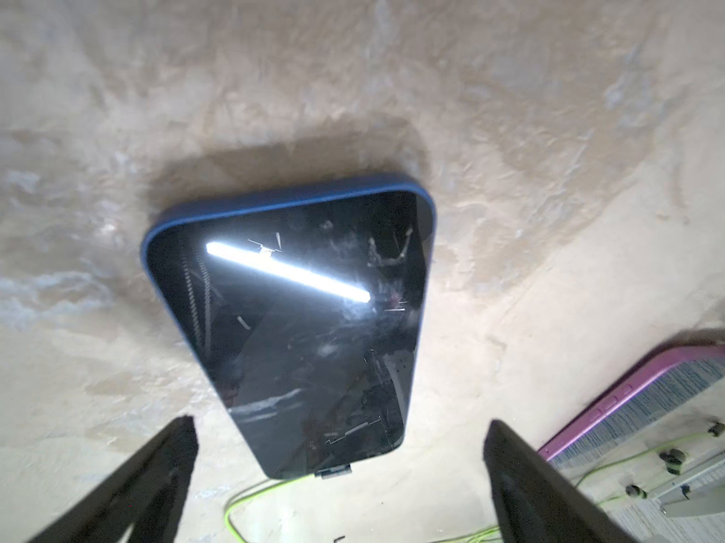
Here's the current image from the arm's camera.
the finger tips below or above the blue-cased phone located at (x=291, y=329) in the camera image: below
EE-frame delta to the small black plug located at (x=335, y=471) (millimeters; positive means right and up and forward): (-5, -76, +35)
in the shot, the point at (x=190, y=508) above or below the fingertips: below
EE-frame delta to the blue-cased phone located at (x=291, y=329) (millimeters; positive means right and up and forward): (-16, +30, +11)
